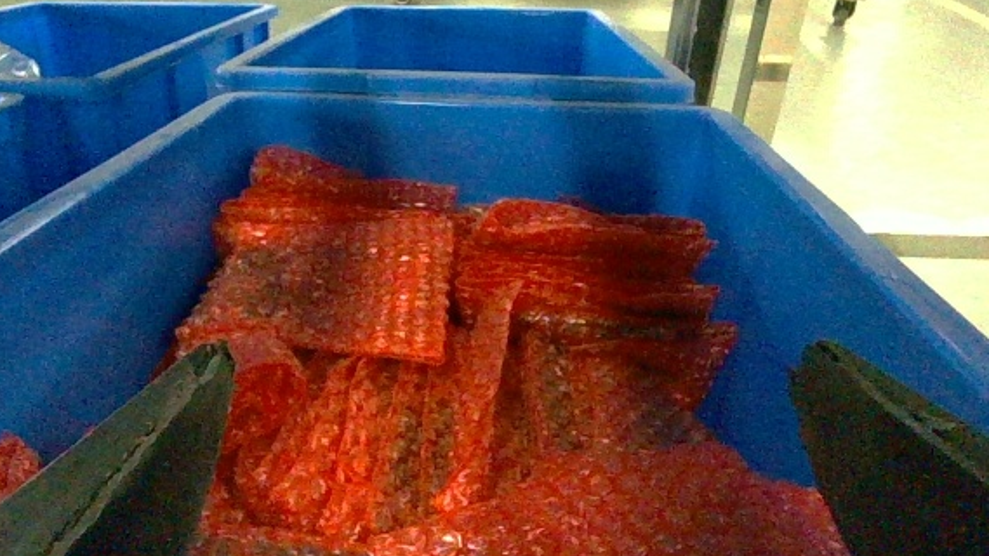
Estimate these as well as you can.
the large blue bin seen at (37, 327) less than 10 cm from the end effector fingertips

no

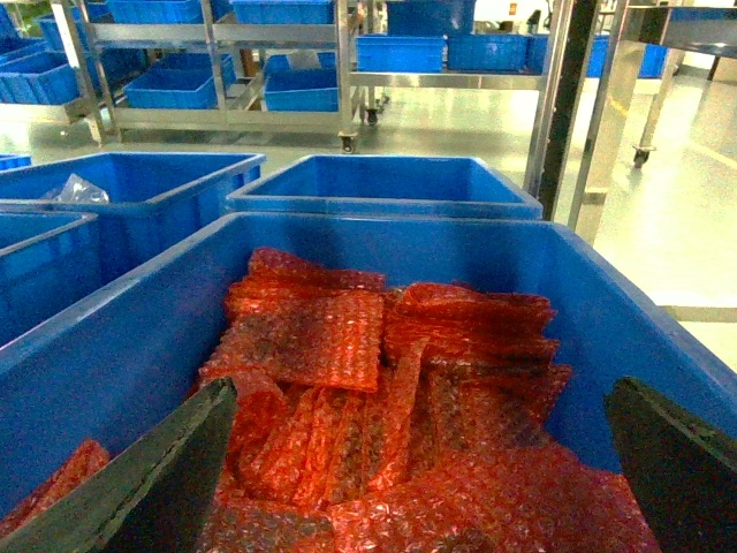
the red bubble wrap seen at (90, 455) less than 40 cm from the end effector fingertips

yes

